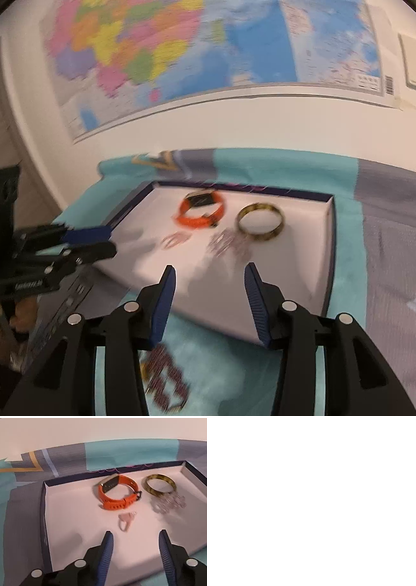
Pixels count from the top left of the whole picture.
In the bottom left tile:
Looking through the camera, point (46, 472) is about 318mm away.
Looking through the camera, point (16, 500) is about 246mm away.
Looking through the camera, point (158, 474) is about 295mm away.
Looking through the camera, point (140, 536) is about 196mm away.
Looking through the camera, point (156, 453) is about 355mm away.
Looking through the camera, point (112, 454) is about 330mm away.
